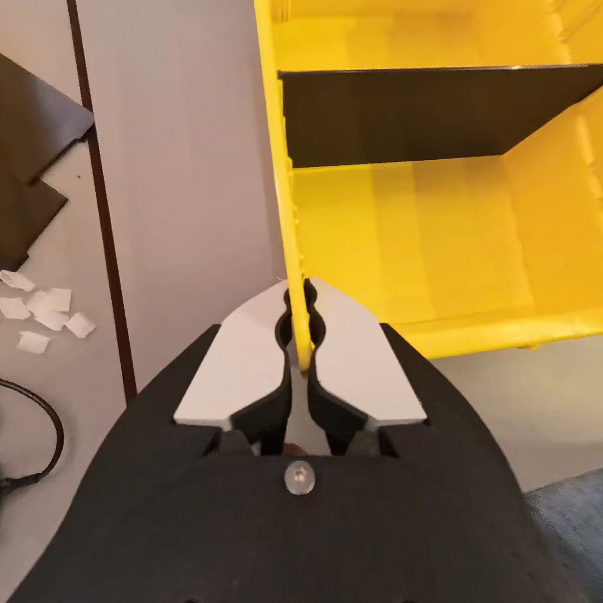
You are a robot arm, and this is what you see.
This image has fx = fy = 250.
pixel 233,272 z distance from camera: 7 inches
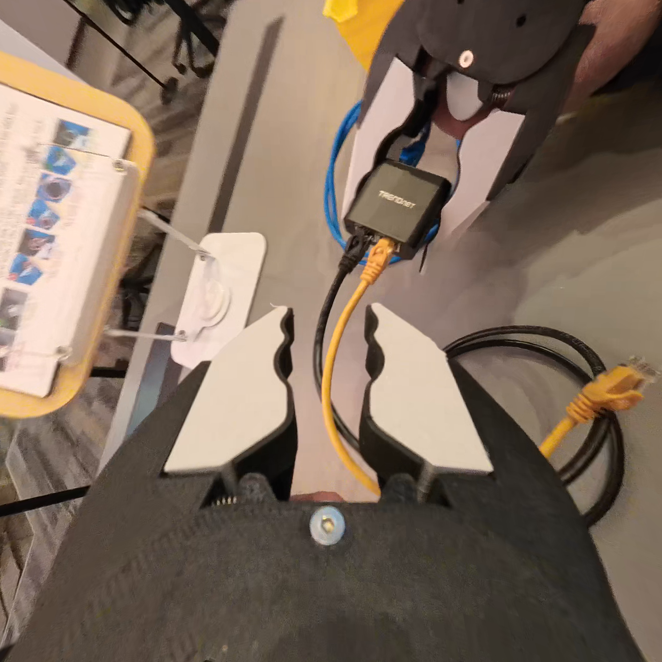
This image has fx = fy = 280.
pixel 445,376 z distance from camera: 3 inches
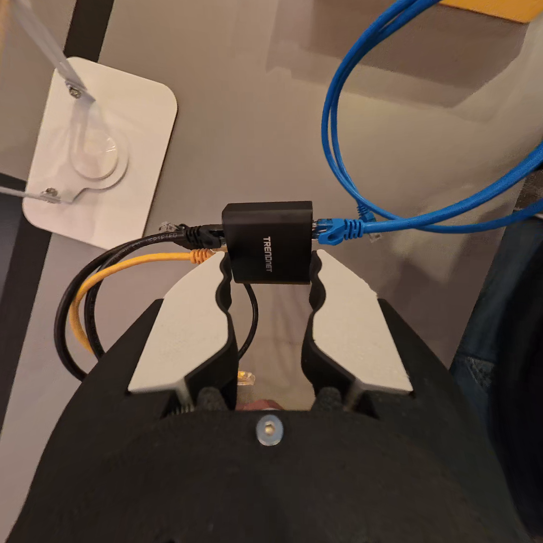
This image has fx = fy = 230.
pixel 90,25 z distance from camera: 12 inches
